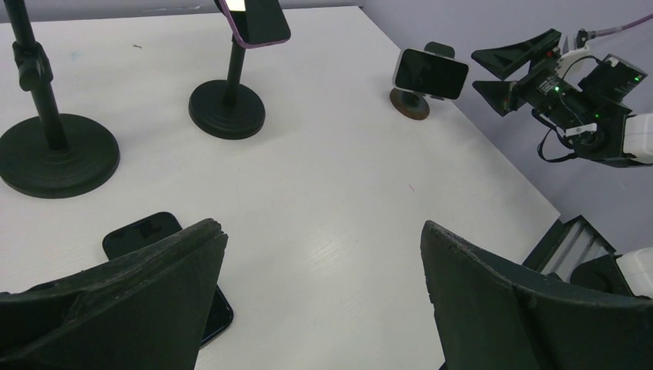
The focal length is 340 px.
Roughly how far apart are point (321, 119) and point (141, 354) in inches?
20.37

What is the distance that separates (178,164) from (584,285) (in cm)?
54.8

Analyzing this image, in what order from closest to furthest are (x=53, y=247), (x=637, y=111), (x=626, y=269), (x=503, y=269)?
1. (x=503, y=269)
2. (x=53, y=247)
3. (x=626, y=269)
4. (x=637, y=111)

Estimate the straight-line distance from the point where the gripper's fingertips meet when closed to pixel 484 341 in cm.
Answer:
8.2

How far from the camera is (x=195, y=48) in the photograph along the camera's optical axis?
1.836 ft

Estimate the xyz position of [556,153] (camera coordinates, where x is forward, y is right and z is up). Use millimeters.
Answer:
(687, 468, 74)

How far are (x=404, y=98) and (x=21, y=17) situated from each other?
0.58 metres

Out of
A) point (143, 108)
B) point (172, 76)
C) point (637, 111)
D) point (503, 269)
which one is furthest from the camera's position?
point (637, 111)

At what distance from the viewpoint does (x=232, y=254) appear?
39.4cm

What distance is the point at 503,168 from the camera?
0.70m

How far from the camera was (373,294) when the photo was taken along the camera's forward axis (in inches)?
16.99

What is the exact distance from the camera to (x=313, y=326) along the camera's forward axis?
38.3 centimetres

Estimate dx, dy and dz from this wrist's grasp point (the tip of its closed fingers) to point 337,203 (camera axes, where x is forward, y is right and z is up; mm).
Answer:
(342, 14, -5)

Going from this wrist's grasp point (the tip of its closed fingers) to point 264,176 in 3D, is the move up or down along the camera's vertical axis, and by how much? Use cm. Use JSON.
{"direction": "up", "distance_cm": 3.4}

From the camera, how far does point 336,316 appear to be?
399 millimetres

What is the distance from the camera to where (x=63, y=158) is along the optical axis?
0.37m

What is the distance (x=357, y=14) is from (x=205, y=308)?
86.9 centimetres

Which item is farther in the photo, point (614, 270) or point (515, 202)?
point (515, 202)

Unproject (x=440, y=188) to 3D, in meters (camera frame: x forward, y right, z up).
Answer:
(0.593, 0.194, 0.000)

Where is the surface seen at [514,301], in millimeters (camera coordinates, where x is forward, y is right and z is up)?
(71, 39, -24)

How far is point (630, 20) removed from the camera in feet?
1.79

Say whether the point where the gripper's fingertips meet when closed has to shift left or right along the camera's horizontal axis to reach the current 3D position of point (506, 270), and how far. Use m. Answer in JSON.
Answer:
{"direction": "right", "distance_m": 0.050}

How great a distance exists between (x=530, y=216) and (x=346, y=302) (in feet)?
1.46

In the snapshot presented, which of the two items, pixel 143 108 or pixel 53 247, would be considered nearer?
pixel 53 247

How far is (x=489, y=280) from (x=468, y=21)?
796 millimetres

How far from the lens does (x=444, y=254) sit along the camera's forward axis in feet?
0.38

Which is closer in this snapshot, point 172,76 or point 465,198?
point 172,76
